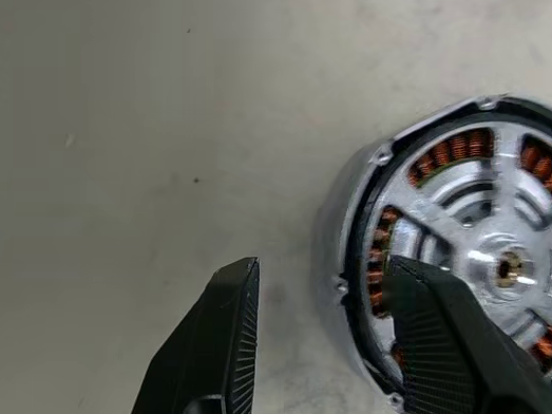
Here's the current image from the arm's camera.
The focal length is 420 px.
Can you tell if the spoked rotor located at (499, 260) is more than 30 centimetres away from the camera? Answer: No
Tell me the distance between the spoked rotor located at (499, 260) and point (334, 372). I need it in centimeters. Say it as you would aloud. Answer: Six centimetres
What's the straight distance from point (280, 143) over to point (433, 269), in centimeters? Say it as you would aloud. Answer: Six centimetres
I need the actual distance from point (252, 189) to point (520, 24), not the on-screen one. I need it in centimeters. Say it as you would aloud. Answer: Eleven centimetres
